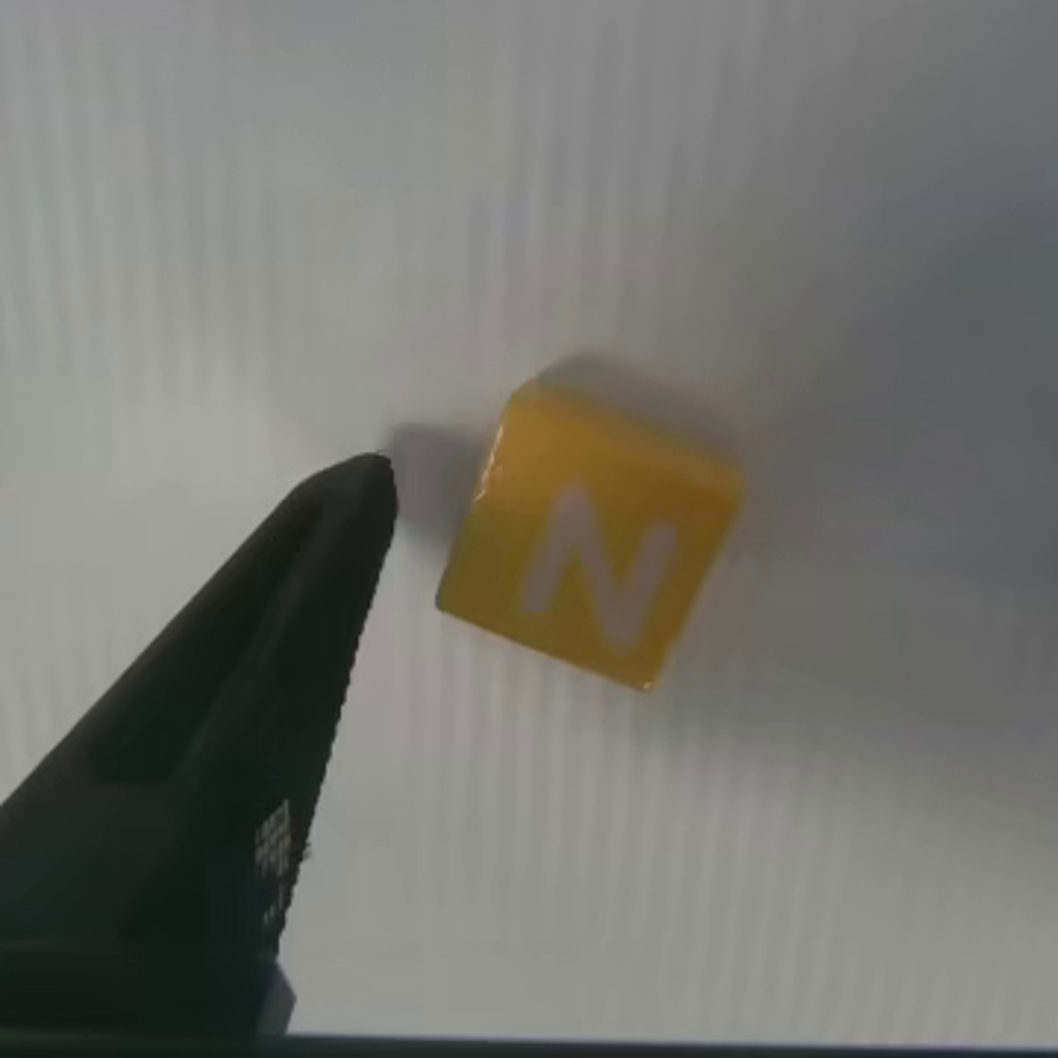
Ignore everything else; how wide is the block @ [606, 501]? Report lengths in inches. Roughly is fine. Tell me briefly. -> About 1 inch, judging by the image.
What depth does the camera see the block @ [606, 501] at? Report lengths in inches. Roughly is fine. Tell me briefly. -> Depth: 4 inches.
